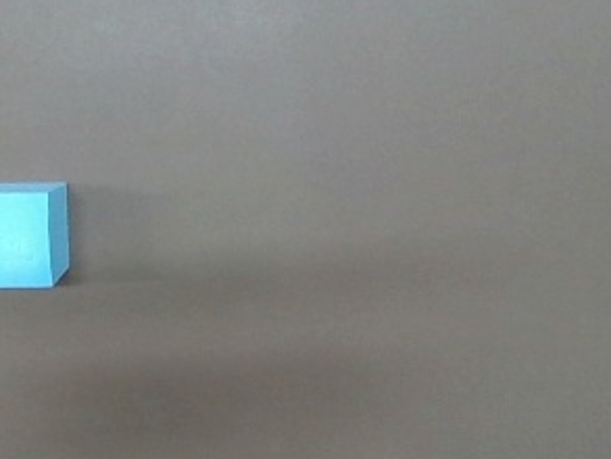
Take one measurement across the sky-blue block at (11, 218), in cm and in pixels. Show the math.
Actual span ≈ 6.5 cm
Opposite edges: (11, 182), (11, 286)
Apparent span = 286 - 182 = 104 px
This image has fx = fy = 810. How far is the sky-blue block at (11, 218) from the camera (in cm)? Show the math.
Depth = focal length · actual span / apparent span = 810 · 6.5 / 104 = 50.6 cm
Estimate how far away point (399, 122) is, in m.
0.540
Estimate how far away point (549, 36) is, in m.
0.527
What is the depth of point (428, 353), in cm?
56.9
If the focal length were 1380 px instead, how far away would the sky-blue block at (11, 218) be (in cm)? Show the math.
Depth = focal length · actual span / apparent span = 1380 · 6.5 / 104 = 86.2 cm
